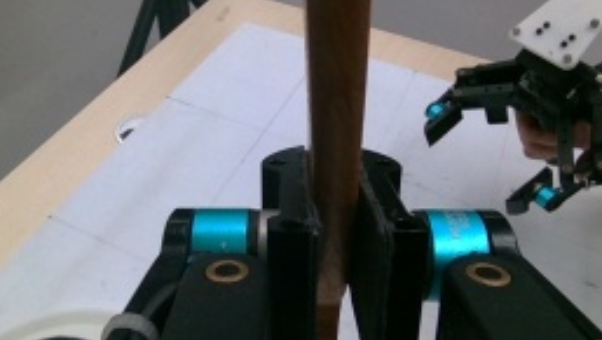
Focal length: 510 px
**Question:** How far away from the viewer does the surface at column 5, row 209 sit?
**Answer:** 19.4 in

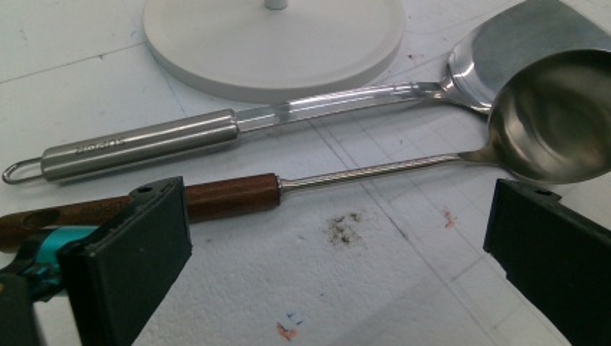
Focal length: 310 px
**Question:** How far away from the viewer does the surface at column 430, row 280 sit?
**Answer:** 5.6 in

